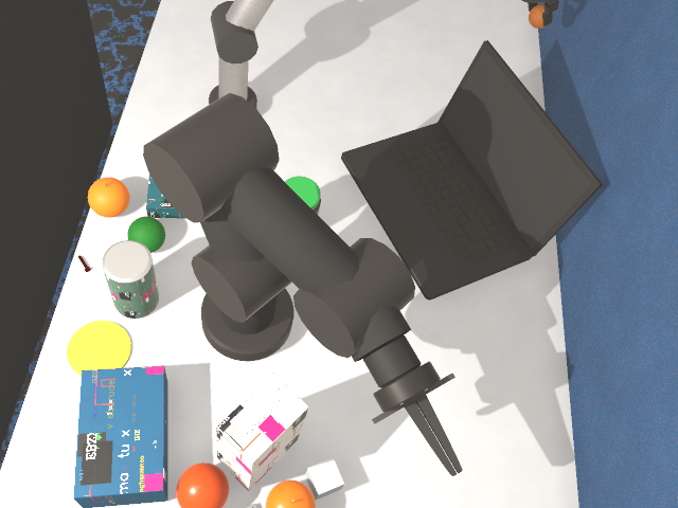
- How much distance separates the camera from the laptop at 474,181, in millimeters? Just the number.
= 1202
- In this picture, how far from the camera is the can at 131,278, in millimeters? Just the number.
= 894
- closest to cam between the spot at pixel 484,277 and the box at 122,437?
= box at 122,437
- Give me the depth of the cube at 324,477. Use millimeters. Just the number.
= 884
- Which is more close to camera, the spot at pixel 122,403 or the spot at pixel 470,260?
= spot at pixel 122,403
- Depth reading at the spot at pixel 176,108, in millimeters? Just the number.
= 1206
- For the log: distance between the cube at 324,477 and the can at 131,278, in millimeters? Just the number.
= 364
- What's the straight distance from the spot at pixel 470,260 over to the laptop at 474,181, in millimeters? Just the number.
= 164
